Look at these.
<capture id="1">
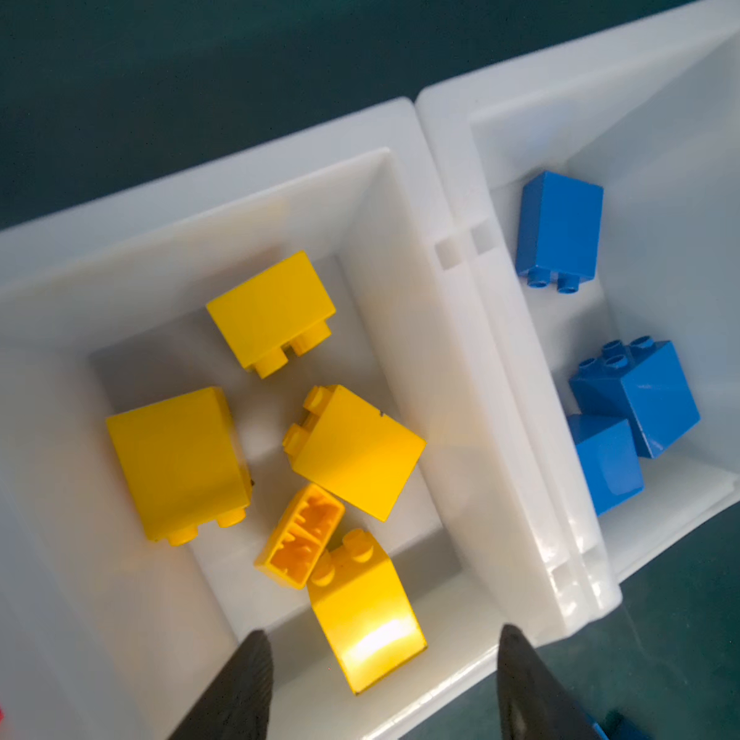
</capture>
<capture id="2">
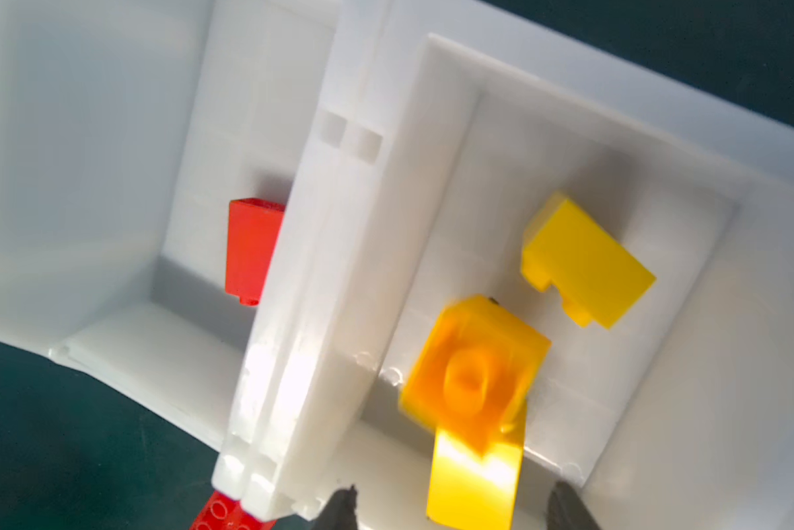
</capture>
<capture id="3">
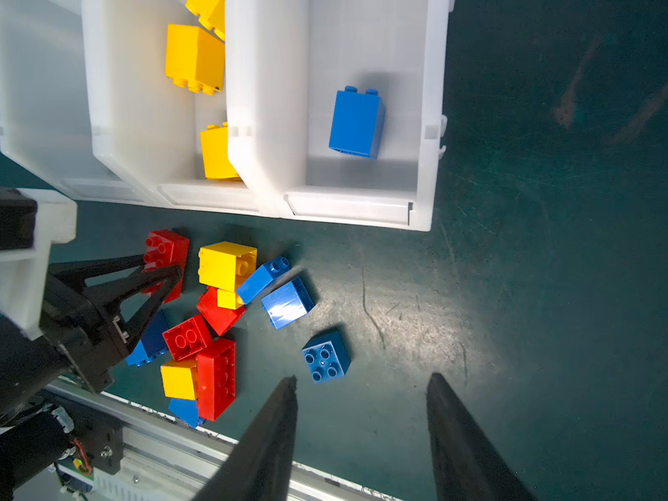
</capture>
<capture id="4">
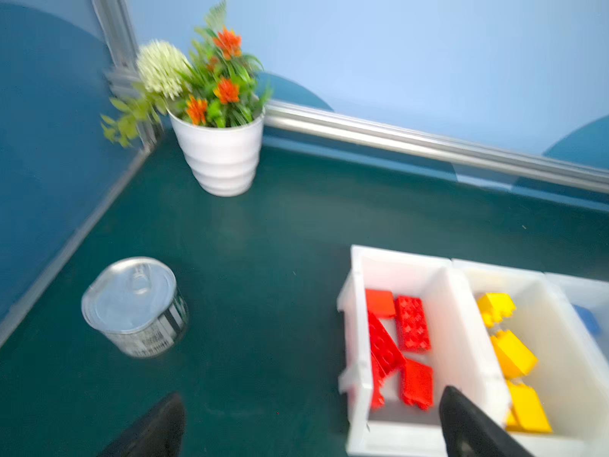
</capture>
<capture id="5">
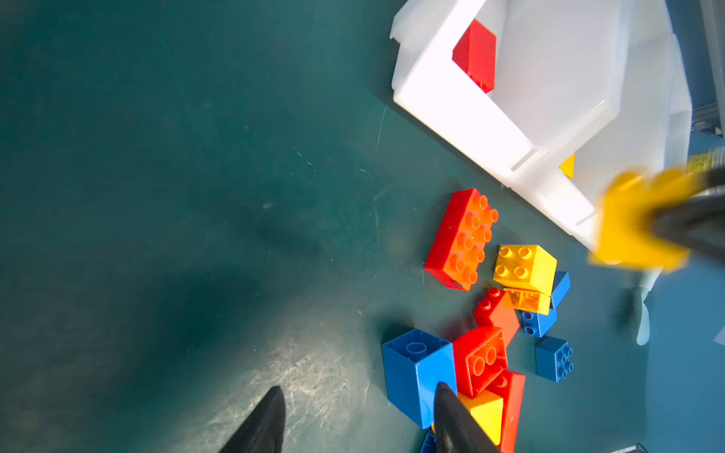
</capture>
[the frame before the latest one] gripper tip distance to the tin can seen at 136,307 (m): 0.20
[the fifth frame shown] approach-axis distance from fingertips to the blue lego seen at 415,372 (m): 0.03
